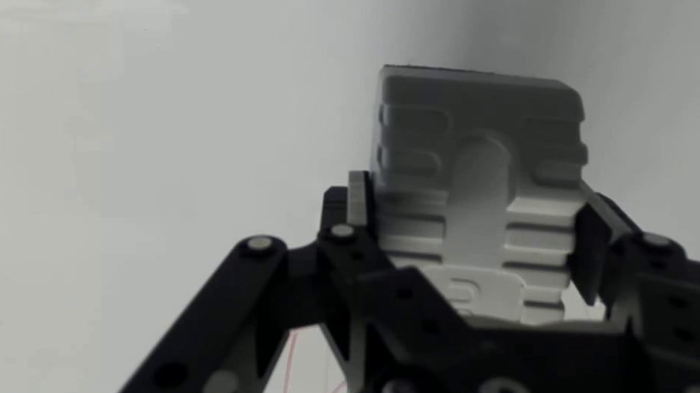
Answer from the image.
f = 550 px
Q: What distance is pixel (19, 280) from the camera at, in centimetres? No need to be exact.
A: 34 centimetres
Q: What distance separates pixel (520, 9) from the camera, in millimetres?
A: 283 millimetres
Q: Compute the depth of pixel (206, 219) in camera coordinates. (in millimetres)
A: 324 millimetres
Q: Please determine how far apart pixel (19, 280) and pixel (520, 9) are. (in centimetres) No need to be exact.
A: 34 centimetres
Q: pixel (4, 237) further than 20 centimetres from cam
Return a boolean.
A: True
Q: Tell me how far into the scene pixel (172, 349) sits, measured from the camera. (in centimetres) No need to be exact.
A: 9 centimetres
